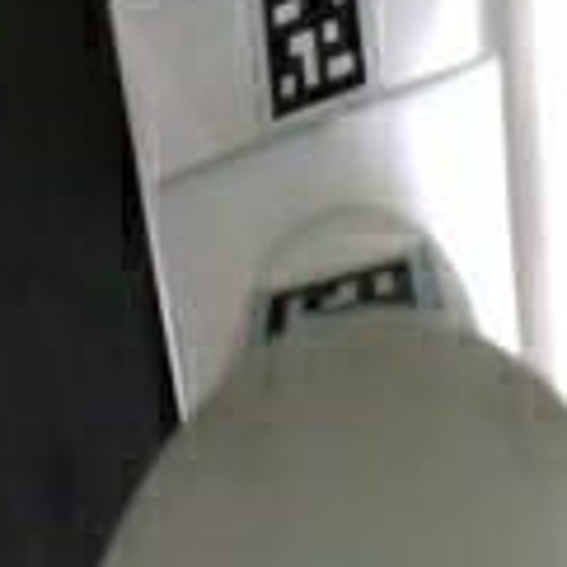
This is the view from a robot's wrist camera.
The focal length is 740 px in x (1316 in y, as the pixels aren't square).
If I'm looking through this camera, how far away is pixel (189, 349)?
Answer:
12.5cm
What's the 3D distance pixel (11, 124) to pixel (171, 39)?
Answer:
4.3cm
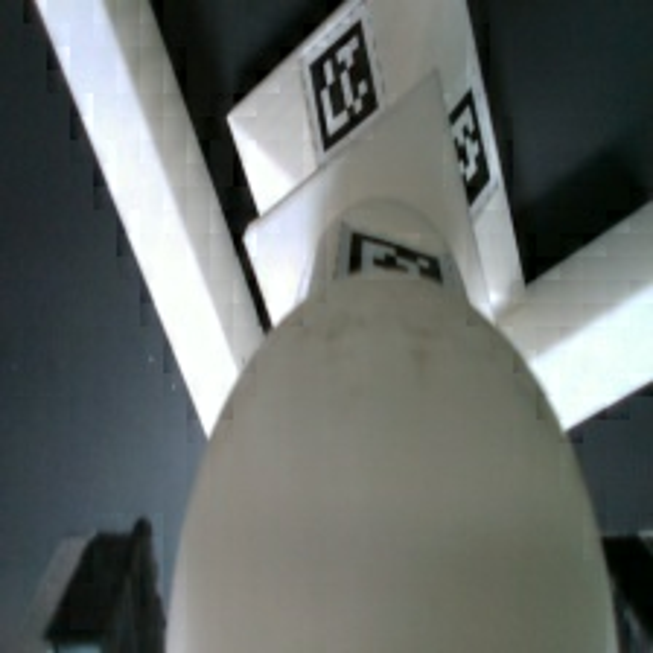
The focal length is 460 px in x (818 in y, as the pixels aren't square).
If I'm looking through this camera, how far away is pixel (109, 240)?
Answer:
19.5cm
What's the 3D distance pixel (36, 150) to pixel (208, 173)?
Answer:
7.3cm
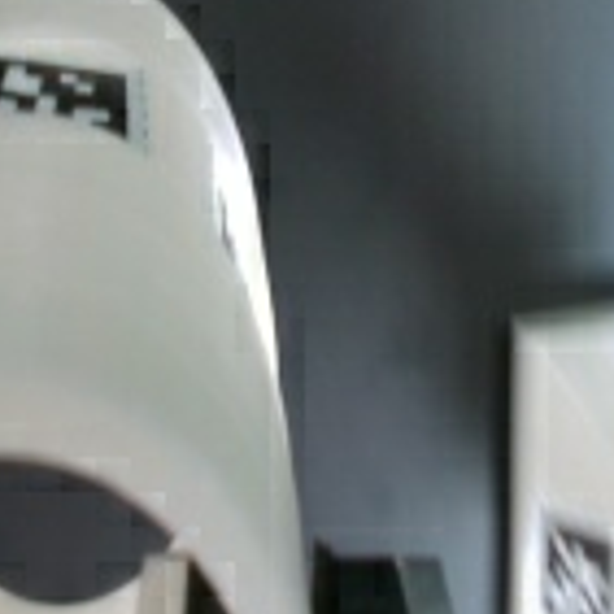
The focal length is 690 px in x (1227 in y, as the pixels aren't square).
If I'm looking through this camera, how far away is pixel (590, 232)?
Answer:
22.1cm
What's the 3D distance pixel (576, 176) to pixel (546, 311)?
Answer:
2.5cm
